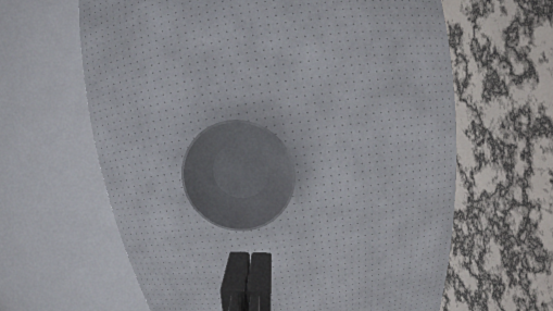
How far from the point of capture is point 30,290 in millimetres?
1248

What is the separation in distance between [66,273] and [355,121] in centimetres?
164.4

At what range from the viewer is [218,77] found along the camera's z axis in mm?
344

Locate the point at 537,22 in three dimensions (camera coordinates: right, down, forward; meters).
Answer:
(0.434, -0.230, 0.309)

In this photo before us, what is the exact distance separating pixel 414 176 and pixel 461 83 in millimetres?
414

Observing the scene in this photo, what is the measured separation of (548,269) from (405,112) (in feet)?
1.357

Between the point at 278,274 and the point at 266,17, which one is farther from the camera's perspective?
the point at 278,274

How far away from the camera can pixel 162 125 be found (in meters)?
0.356

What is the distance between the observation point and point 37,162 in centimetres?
107.1

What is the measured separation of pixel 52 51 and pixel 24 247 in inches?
44.12

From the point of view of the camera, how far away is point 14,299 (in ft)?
4.217

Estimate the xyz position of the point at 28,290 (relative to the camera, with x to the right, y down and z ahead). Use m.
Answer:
(-1.626, 0.856, 1.250)

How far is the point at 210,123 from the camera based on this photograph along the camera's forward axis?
13.98 inches

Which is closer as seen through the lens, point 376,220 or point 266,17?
point 266,17

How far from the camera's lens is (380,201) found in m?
0.371

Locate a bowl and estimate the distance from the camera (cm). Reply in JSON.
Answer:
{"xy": [238, 175], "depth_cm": 36.4}

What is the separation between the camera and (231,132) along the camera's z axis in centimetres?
34.0
